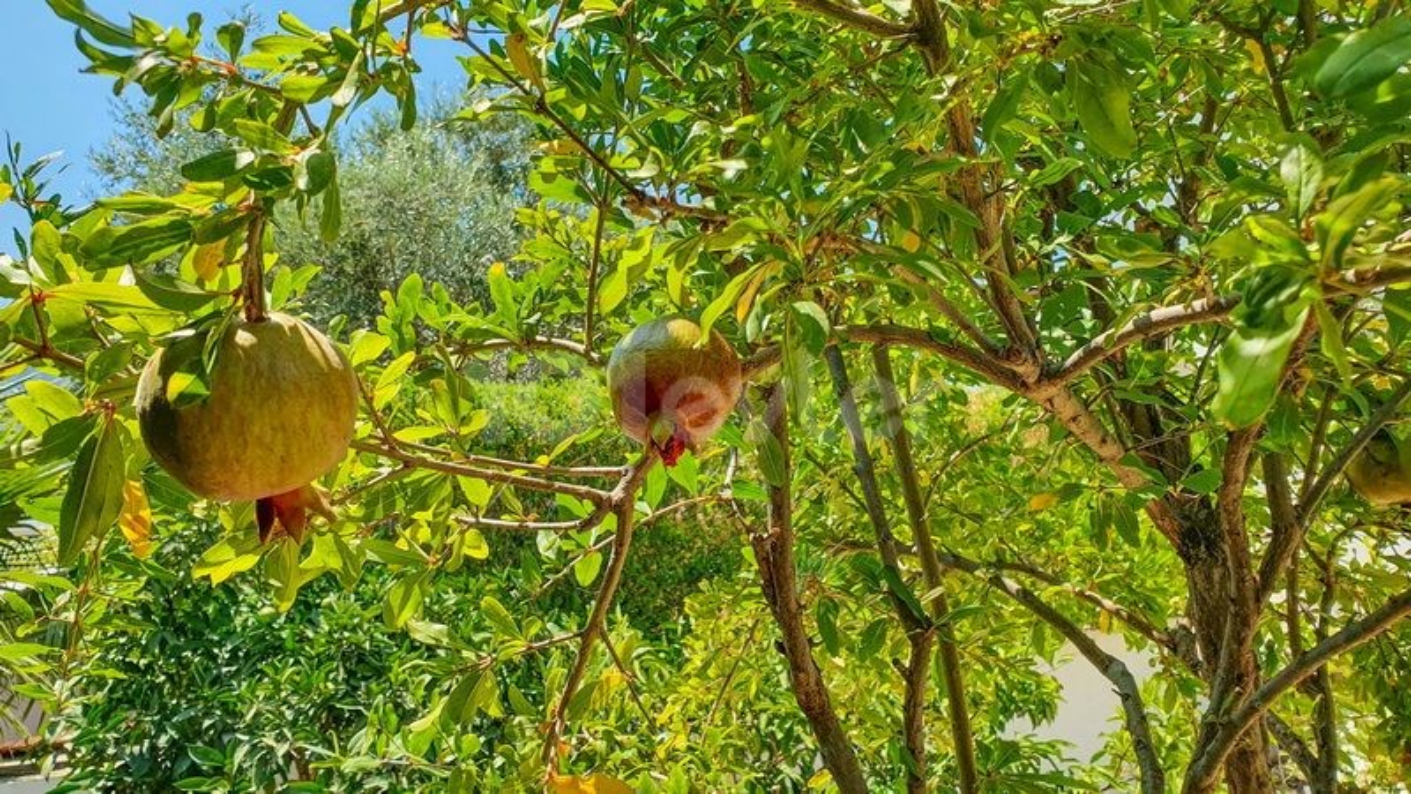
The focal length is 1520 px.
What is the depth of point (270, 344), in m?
0.61
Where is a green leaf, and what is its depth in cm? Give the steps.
Location: (92, 493)
Edge pixels: (67, 565), (113, 422)
Size in the image = √((113 - 67)² + (565 - 422)²) = 150 px
Real size ≈ 6.0 cm
Depth = focal length × real size / size in the image = 1520 × 6.0 / 150 = 60.8 cm
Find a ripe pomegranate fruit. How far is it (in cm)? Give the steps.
Location: (254, 417)
Edge pixels: (138, 420), (357, 415)
Size in the image = √((357 - 138)² + (420 - 415)²) = 219 px
Real size ≈ 8.7 cm
Depth = focal length × real size / size in the image = 1520 × 8.7 / 219 = 60.4 cm
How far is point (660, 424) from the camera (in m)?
0.76
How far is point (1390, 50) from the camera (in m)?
0.51
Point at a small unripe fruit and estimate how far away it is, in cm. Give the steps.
Location: (672, 385)
Edge pixels: (664, 461), (681, 318)
Size in the image = √((681 - 664)² + (461 - 318)²) = 144 px
Real size ≈ 7.3 cm
Depth = focal length × real size / size in the image = 1520 × 7.3 / 144 = 77.1 cm
